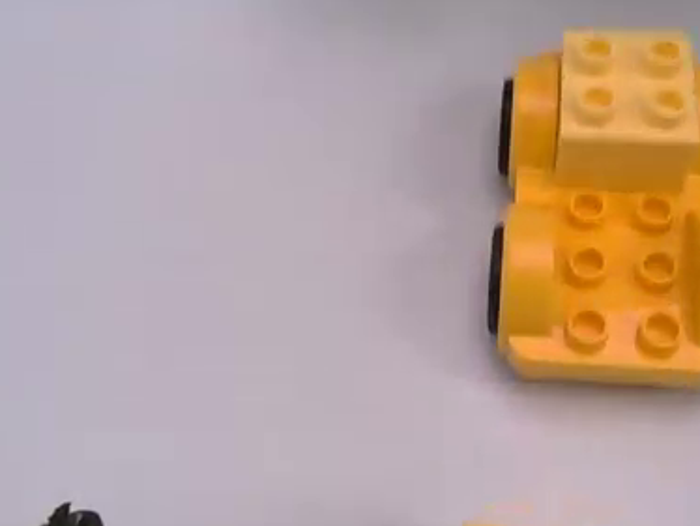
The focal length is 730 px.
Please tell me the depth of the pale block at column 629, row 113 as seen from the camera. Answer in cm. Answer in JSON.

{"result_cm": 16.2}

Where along the depth axis is pixel column 131, row 435, counting from the camera? Answer in cm. Answer in JSON.

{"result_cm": 18.7}

What depth does the camera see pixel column 73, row 289 at? Answer in cm. Answer in JSON.

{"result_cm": 21.2}

From where this photo was taken, how far away is pixel column 291, row 218? Answer in cm. Answer in JSON.

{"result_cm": 21.3}

Less than 16 cm from the camera: is that where pixel column 418, row 2 is? Answer in JSON.

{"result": false}

